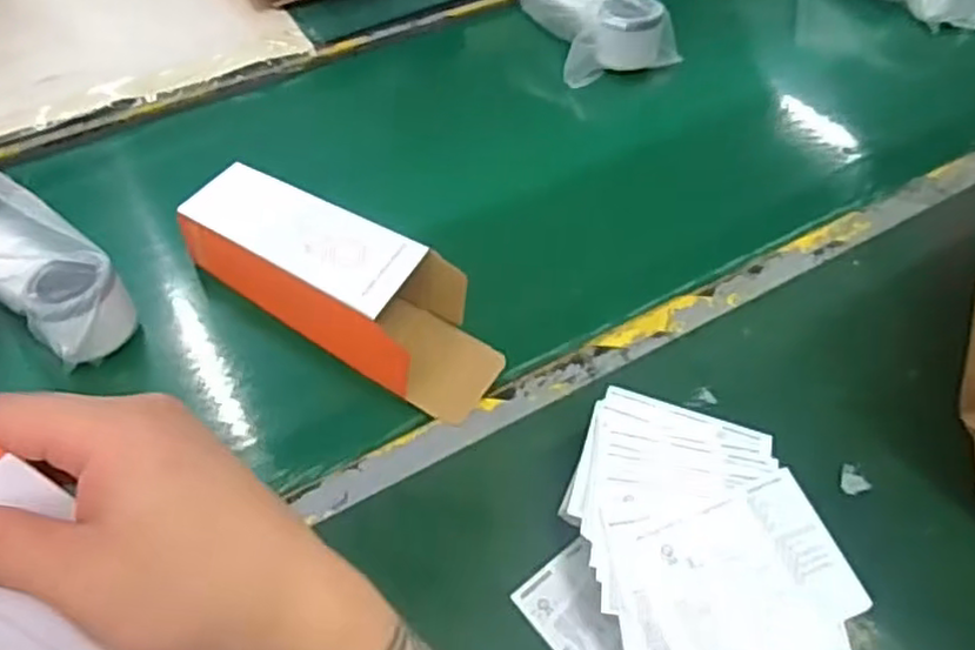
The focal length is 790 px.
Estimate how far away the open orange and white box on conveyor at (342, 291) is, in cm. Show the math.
Edges: (197, 190), (495, 381)
Actual size: about 24.2 cm
Size in the image = sqrt((495 - 197)^2 + (381 - 190)^2) = 354 px
Distance from the camera = focal length * actual size / size in the image = 790 * 24.2 / 354 = 54.0 cm
